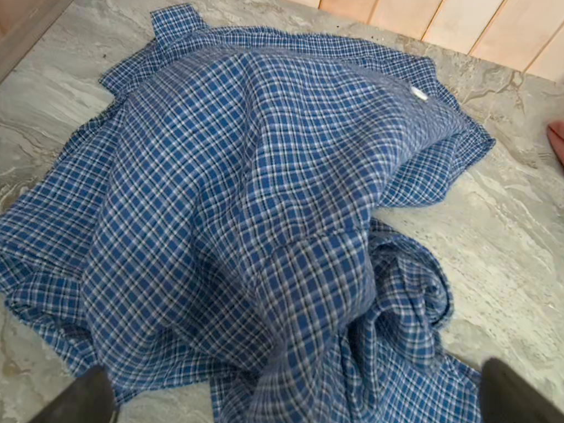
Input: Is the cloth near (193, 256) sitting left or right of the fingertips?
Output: Left
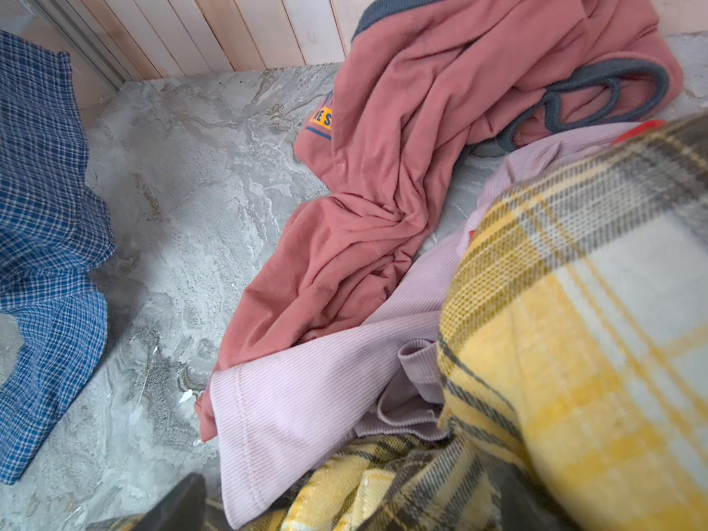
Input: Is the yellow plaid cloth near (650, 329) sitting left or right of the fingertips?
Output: Right
